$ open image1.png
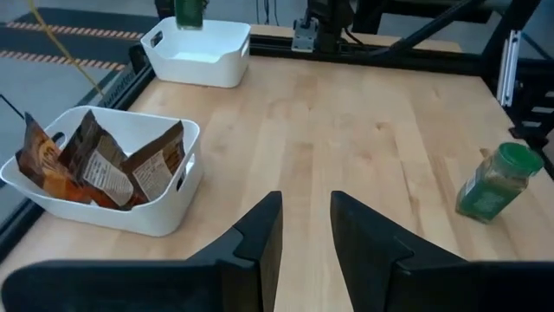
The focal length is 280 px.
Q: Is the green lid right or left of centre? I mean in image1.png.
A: right
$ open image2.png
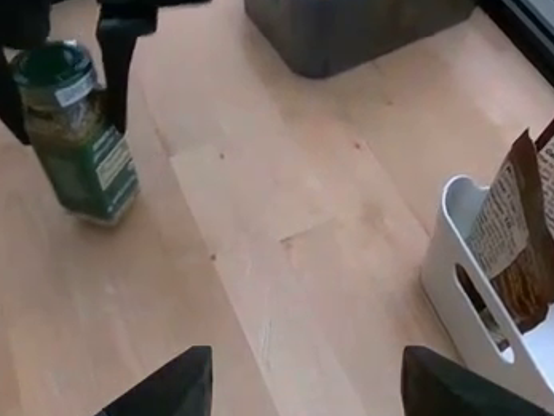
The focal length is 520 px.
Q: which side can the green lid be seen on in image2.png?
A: left
